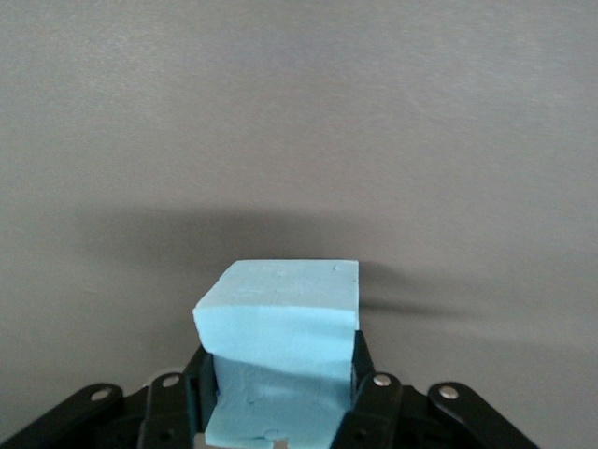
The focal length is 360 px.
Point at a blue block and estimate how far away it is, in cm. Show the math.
Position in the image: (277, 322)
Edges: (213, 354), (351, 354)
Span in pixels = 351 − 213 = 138 px
Actual span ≈ 4.9 cm
Distance = focal length × actual span / span in pixels = 360 × 4.9 / 138 = 12.8 cm
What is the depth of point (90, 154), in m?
0.200
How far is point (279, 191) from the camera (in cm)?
19.3
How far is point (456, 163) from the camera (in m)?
0.181
